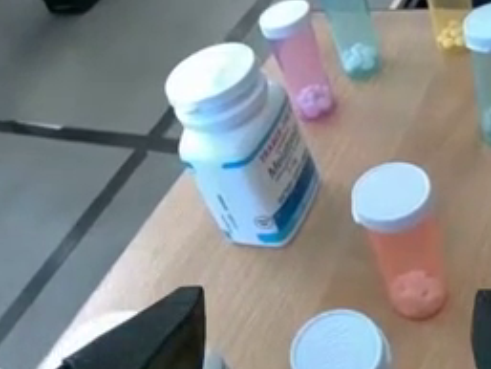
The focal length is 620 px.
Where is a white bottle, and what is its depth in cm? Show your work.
Location: (245, 155)
Edges: (201, 50), (283, 246)
Apparent size = sqrt((283 - 201)**2 + (246 - 50)**2) = 212 px
Real size ~ 9.2 cm
Depth = focal length * real size / apparent size = 620 * 9.2 / 212 = 26.9 cm
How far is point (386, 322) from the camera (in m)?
0.24
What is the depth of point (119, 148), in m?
2.19
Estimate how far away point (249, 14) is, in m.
2.57
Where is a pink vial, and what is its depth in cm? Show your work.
Location: (287, 31)
Edges: (281, 3), (313, 119)
Apparent size = sqrt((313 - 281)**2 + (119 - 3)**2) = 120 px
Real size ~ 6.3 cm
Depth = focal length * real size / apparent size = 620 * 6.3 / 120 = 32.5 cm
